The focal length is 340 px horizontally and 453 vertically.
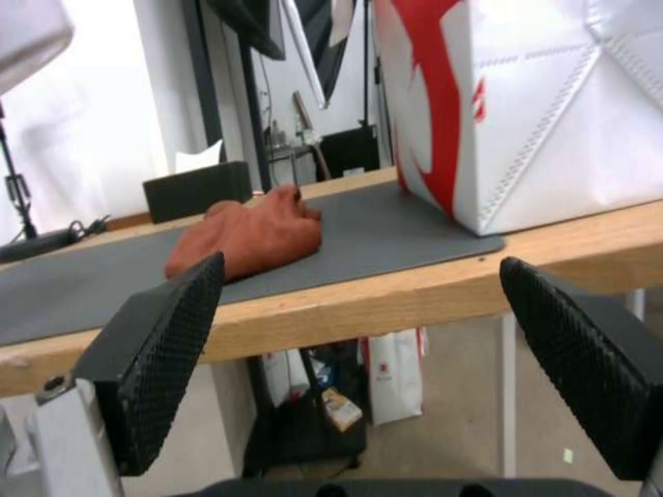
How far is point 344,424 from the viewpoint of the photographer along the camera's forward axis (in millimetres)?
1197

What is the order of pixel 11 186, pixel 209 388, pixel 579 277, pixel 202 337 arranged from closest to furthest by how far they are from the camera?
pixel 202 337 → pixel 579 277 → pixel 11 186 → pixel 209 388

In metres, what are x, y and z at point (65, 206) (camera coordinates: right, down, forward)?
(-0.744, -0.088, 0.930)

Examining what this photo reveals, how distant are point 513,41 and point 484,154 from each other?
0.060 meters

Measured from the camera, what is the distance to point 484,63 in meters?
0.236

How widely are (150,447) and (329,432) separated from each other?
121.4 cm

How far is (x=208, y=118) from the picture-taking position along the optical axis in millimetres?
1003

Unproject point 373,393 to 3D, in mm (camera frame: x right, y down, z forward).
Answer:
(161, 419, 1291)

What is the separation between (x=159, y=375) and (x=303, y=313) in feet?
0.471

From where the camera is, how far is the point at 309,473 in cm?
115.4

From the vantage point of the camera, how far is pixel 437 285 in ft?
0.688

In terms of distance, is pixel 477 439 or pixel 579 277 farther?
pixel 477 439

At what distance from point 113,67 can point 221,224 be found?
0.776 meters

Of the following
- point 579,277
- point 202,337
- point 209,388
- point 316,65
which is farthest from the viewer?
point 316,65

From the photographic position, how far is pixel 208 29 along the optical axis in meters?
1.021

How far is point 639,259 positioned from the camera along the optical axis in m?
0.197

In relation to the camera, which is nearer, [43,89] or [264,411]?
[43,89]

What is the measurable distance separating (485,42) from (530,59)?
3.4 centimetres

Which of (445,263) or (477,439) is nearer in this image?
(445,263)

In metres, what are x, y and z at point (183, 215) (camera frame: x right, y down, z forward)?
(-0.357, -0.061, 0.805)

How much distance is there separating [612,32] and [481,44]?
9.2cm

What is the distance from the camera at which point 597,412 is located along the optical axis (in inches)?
3.20

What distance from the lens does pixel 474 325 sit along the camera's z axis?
1736 mm
